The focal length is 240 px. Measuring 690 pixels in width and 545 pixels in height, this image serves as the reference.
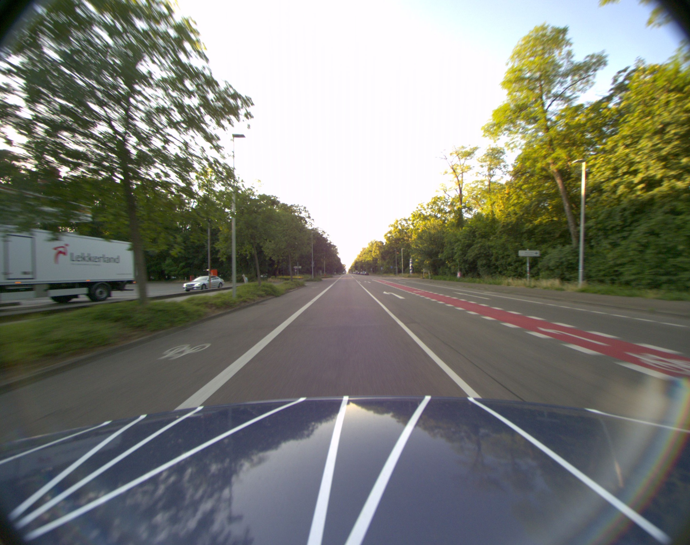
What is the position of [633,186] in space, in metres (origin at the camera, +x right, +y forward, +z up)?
(18.26, 15.42, 5.62)

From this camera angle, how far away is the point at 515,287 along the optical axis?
21.0 metres

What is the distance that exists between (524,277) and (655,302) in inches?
498

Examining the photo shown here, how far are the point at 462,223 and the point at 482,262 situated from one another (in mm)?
13329

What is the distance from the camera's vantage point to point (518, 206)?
2618 centimetres

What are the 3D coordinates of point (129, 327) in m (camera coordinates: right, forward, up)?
(-5.54, 6.19, -1.33)

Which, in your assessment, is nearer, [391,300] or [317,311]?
[317,311]

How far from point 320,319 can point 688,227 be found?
18.3m

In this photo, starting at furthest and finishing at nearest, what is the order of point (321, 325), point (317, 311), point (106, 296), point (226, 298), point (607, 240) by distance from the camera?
1. point (607, 240)
2. point (106, 296)
3. point (226, 298)
4. point (317, 311)
5. point (321, 325)

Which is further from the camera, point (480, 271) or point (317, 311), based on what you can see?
point (480, 271)

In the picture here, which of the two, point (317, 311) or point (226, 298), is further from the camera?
point (226, 298)

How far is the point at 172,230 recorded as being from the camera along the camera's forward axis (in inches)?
343

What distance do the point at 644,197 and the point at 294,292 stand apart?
2359cm

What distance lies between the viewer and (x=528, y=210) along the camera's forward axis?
2347 cm

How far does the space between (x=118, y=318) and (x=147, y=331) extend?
2.32ft

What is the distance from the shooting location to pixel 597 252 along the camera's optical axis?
1963cm

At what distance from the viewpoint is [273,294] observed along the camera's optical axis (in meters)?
16.6

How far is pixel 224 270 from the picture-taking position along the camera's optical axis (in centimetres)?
4453

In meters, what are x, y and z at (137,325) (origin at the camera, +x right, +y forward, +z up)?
(-5.43, 6.29, -1.30)

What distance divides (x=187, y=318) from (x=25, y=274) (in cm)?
986

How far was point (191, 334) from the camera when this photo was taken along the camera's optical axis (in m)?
7.09

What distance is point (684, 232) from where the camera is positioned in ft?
42.2

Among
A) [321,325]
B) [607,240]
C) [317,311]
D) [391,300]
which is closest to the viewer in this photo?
[321,325]
